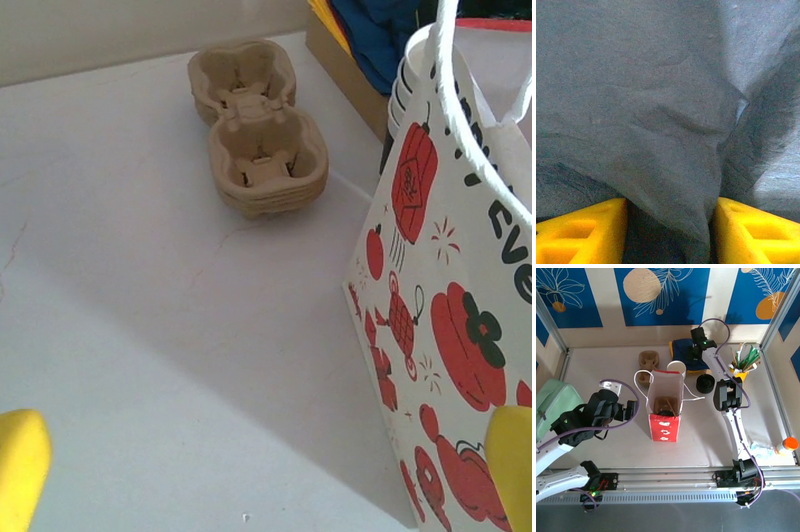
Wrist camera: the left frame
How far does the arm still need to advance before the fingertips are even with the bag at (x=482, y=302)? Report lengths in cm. The fingertips would draw even with the bag at (x=482, y=302) after a forward move of 8.1 cm.
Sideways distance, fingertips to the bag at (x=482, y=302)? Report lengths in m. To be in line with the bag at (x=482, y=302), the fingertips should slide 0.086 m to the right.
